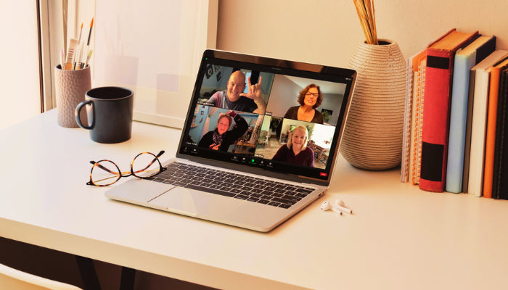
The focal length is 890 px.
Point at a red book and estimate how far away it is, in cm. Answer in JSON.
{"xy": [438, 106], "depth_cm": 141.5}
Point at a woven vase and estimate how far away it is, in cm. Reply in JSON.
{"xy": [375, 107], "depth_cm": 147.2}
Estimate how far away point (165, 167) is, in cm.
148.7
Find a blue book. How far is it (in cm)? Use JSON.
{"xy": [462, 106], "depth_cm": 140.9}
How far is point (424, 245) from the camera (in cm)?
127.3
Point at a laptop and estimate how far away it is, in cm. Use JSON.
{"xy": [251, 141], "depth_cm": 149.9}
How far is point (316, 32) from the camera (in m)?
1.626
